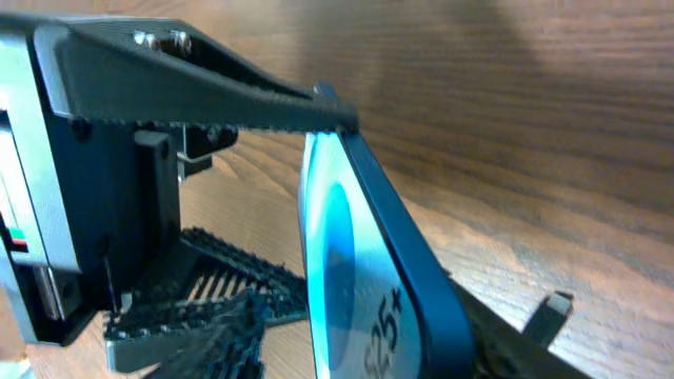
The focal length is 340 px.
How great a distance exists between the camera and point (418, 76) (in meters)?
0.220

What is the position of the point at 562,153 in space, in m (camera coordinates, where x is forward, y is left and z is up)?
(0.166, -0.112, 0.017)

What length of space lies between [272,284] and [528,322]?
12.2cm

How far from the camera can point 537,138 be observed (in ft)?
0.570

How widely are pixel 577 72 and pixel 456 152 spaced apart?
0.069m

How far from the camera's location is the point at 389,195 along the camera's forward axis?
76 millimetres

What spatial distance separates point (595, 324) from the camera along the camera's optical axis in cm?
15.0

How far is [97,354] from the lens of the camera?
456 millimetres

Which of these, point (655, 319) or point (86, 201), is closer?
point (86, 201)

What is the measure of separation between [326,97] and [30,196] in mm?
83

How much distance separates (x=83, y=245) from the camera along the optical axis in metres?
0.098

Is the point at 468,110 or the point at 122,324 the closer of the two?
the point at 122,324

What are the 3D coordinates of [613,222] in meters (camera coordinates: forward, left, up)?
(0.151, -0.125, -0.016)

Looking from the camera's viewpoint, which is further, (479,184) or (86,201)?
(479,184)

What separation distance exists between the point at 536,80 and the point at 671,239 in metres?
0.092

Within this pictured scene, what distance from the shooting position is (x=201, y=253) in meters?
0.158

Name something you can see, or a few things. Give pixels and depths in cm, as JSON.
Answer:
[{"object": "phone", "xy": [363, 262], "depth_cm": 7.8}]

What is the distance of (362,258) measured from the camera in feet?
0.258
